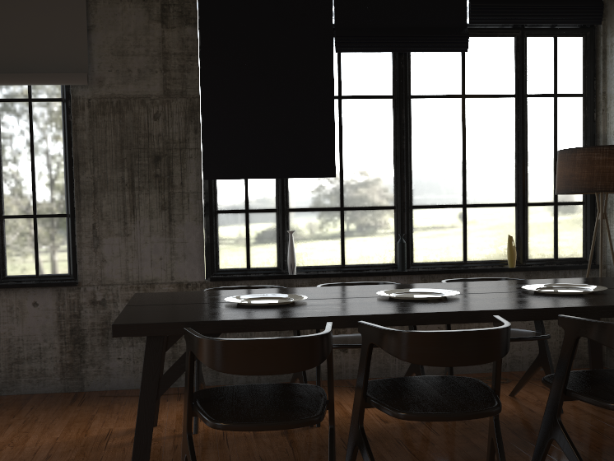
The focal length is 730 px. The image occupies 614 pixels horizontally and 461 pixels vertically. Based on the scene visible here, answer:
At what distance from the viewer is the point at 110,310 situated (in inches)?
255

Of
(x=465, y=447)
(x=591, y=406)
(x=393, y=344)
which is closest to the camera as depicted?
(x=393, y=344)

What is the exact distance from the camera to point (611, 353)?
23.4 ft

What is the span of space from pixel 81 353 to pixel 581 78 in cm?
538

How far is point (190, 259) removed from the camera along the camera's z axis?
658 cm

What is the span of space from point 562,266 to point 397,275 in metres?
1.61

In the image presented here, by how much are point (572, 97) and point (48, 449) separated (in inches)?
223

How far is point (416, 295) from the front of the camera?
190 inches

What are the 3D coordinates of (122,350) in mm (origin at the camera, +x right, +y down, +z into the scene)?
(-1674, 1085, 6493)

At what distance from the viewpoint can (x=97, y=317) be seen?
6454 mm

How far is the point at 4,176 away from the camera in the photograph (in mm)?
6407

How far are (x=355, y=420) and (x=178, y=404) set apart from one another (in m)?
2.53

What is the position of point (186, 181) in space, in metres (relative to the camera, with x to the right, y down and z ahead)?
(-1.09, -0.44, 6.56)

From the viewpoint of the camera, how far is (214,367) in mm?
3332

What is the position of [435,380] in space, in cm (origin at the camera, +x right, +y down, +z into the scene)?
(72, 84, 410)

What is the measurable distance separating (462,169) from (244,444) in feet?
11.6

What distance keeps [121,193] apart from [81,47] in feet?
4.32

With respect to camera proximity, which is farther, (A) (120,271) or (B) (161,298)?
(A) (120,271)

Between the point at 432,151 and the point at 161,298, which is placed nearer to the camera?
the point at 161,298

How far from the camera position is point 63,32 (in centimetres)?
634

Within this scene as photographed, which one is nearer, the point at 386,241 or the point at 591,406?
the point at 591,406

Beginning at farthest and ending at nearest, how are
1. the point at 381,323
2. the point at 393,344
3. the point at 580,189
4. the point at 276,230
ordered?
1. the point at 276,230
2. the point at 580,189
3. the point at 381,323
4. the point at 393,344

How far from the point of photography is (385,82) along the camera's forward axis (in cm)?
694
